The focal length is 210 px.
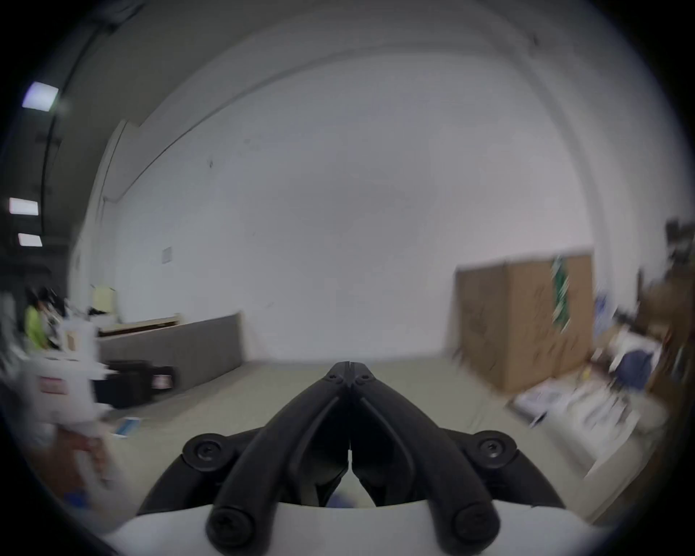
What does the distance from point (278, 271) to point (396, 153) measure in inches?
45.59

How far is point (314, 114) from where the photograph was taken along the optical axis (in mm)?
1348

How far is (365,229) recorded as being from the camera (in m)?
1.27

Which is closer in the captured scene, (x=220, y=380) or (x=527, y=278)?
(x=527, y=278)

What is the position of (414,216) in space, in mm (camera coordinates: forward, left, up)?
(1215, -421, 392)

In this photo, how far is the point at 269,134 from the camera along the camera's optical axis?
4.687ft

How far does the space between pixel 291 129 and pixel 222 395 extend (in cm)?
193.4

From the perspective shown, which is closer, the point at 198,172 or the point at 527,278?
the point at 527,278

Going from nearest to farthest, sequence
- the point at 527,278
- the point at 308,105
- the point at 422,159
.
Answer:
1. the point at 527,278
2. the point at 422,159
3. the point at 308,105

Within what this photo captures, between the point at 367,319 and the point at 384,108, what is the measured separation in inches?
62.93

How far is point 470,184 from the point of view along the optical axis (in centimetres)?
113.4

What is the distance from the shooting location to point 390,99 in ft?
4.00

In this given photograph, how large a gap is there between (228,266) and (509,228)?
2085mm

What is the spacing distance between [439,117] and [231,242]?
6.257ft

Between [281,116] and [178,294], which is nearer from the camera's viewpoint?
[281,116]

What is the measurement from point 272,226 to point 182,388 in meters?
1.20

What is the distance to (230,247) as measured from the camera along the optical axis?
1467 millimetres

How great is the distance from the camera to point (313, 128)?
1349 mm

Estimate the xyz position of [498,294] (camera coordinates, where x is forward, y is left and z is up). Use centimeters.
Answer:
(62.6, -55.7, -5.9)

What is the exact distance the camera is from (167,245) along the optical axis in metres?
1.64

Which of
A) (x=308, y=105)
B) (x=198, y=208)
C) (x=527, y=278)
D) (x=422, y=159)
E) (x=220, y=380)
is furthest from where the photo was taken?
(x=198, y=208)

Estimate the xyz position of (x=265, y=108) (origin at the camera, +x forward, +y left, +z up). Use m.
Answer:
(1.450, 0.791, 1.650)

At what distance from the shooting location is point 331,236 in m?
1.31
